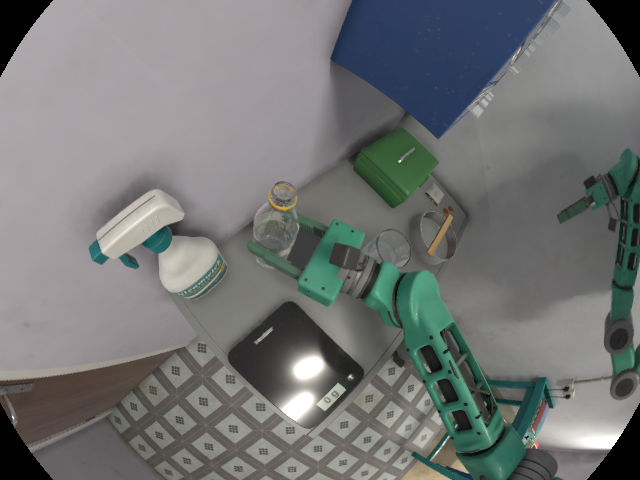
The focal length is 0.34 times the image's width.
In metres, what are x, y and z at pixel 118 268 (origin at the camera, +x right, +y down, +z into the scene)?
(-0.258, 0.037, 0.190)

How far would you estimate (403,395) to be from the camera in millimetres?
1099

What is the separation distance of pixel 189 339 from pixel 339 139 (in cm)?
108.4

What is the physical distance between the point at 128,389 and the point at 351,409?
4.251 feet

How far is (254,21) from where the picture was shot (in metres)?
0.10

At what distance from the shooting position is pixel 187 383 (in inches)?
33.08

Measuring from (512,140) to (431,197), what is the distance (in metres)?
0.33

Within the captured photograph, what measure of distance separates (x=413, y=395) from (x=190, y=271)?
61.36 inches

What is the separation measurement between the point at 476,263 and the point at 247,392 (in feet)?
4.21

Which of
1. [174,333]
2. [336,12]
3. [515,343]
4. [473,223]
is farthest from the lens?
[515,343]

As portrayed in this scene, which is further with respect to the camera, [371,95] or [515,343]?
[515,343]

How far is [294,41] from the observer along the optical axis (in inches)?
5.71

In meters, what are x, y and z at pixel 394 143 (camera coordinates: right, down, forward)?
(0.207, -0.268, 0.536)

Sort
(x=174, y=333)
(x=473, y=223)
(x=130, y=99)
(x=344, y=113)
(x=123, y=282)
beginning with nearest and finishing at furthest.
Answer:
(x=130, y=99) → (x=123, y=282) → (x=344, y=113) → (x=174, y=333) → (x=473, y=223)

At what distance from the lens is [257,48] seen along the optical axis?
12.9 cm

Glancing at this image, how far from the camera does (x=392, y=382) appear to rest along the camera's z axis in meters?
1.12

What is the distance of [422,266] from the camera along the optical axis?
1.675 ft

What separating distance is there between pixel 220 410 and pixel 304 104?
4.459ft

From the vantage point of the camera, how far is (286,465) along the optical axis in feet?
2.52

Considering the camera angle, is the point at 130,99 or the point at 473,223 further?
the point at 473,223

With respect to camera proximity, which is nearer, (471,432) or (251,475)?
(471,432)

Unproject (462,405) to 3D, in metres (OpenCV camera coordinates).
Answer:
(0.173, 0.201, 0.167)

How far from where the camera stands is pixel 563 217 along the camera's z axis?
0.848 feet
